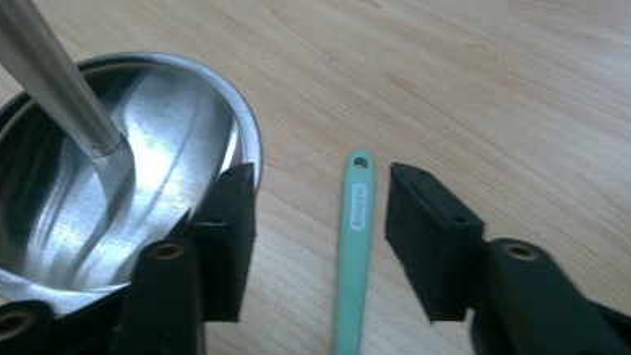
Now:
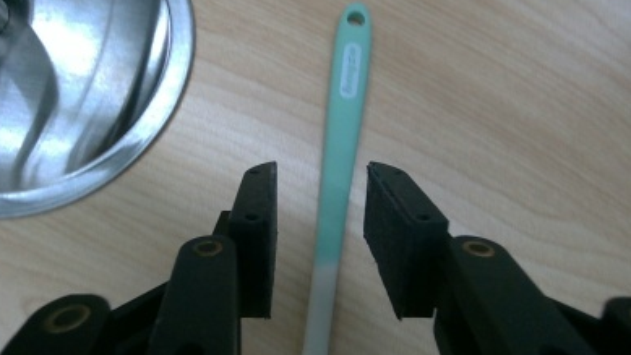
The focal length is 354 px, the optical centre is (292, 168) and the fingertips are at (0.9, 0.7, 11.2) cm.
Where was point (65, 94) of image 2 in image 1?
[136, 200]
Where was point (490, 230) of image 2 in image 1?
out of view
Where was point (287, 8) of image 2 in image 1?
[341, 157]
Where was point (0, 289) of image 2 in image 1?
out of view
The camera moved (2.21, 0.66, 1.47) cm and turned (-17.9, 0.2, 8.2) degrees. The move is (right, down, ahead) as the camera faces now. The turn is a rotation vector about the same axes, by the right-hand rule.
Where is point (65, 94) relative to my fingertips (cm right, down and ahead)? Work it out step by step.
Same point in image 1: (136, 200)
Lens distortion: small
With the camera's turn undone = (136, 200) rotated by (17.9, -0.2, -8.2) degrees = (131, 111)
Shift in x = 131 - 65 = 66 px
Pixels from centre = 131 - 292 = -161 px
Depth = (focal length · move right - pixels from centre · move ahead) / shift = (354 · 2.21 - (-161) · 1.47) / 66 = (782.34 - (-236.67)) / 66 = 1019.01 / 66 = 15.4 cm
Right of the camera ≈ -10.0 cm
Down from the camera ≈ -3.2 cm
Offset = (right, down, depth) - fingertips = (-10.0, -3.2, 15.4) - (0.9, 0.7, 11.2) = (-10.9, -3.9, 4.2) cm
Would the fingertips close on that exact spot? no
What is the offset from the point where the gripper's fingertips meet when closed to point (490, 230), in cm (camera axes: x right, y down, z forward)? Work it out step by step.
Same point in image 1: out of view, so can't triangulate
Estimated depth ≈ 13.8 cm
Right of the camera = (x - centre x) · depth / focal length = (490 - 292) · 13.8 / 354 = 7.7 cm
Down from the camera = (y - centre y) · depth / focal length = (230 - 168) · 13.8 / 354 = 2.4 cm
Offset = (right, down, depth) - fingertips = (7.7, 2.4, 13.8) - (0.9, 0.7, 11.2) = (6.8, 1.7, 2.6) cm
Would the fingertips close on that exact spot? no
